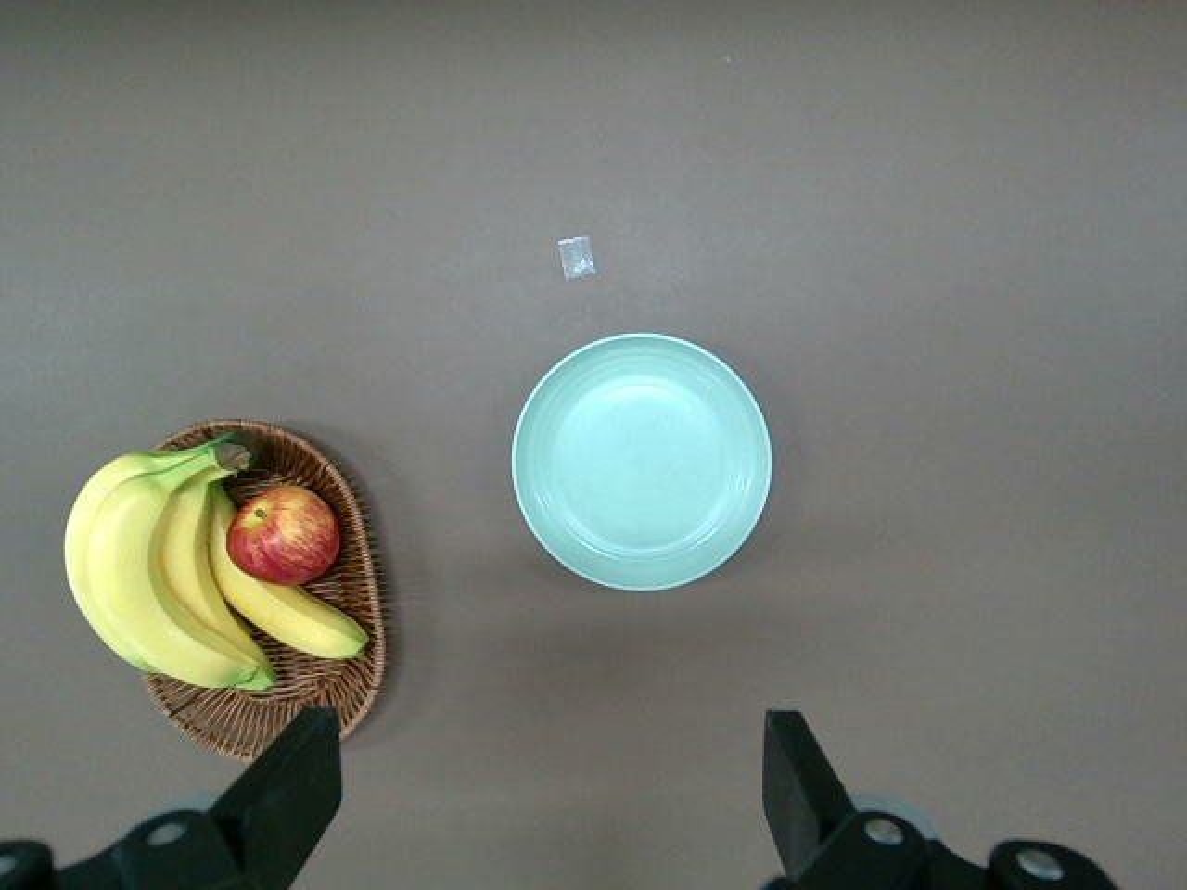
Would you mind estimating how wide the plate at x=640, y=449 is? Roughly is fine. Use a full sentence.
For the plate at x=640, y=449, the width is 8 in.
